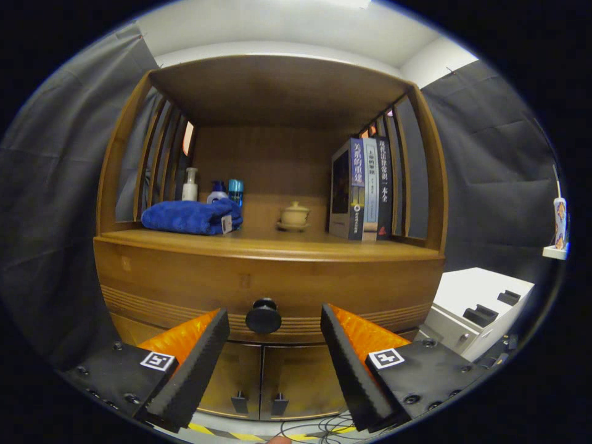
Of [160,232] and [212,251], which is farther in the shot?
[160,232]

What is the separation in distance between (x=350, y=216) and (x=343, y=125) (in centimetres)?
37.8

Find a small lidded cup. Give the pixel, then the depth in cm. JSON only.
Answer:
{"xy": [295, 216], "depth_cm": 50.5}

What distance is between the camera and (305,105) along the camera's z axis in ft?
1.502

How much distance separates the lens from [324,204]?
0.617 meters

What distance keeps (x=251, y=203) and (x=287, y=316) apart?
16.91 inches

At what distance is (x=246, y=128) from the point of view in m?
0.587

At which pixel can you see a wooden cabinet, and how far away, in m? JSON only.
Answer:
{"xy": [270, 283], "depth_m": 0.236}

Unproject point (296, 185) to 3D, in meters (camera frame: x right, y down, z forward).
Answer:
(0.004, -0.128, 0.607)

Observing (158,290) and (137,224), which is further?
(137,224)

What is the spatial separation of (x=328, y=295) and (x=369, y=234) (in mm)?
210

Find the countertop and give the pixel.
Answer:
(301, 246)

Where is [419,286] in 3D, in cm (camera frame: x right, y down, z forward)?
(19.5, 11.1, 25.7)

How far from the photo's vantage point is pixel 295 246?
0.938 feet

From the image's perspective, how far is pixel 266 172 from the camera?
59.8 centimetres

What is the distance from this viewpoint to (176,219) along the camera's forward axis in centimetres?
32.4

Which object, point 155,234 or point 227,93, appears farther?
point 227,93

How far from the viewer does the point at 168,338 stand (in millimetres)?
79

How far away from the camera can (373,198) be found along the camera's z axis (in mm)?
405

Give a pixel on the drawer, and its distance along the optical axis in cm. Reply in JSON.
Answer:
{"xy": [184, 280], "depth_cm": 22.3}

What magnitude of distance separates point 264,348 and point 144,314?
19.5cm
